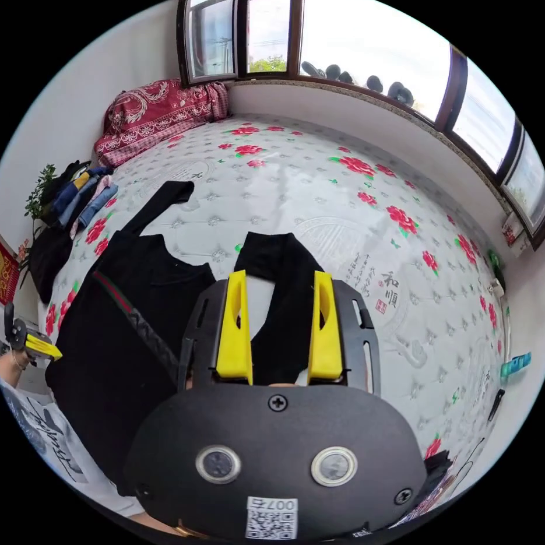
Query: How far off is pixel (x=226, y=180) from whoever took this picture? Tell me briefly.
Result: The depth of pixel (x=226, y=180) is 474 mm.
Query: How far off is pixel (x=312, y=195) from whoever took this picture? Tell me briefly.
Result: The depth of pixel (x=312, y=195) is 446 mm.
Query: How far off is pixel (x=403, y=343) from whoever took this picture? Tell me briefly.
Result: The depth of pixel (x=403, y=343) is 256 mm.
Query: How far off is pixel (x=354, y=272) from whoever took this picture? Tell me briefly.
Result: The depth of pixel (x=354, y=272) is 328 mm.
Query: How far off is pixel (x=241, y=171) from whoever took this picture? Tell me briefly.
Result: The depth of pixel (x=241, y=171) is 501 mm.
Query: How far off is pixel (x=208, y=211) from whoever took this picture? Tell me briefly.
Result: The depth of pixel (x=208, y=211) is 397 mm.
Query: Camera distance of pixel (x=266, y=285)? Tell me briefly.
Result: From where the picture was taken, pixel (x=266, y=285) is about 305 mm away.
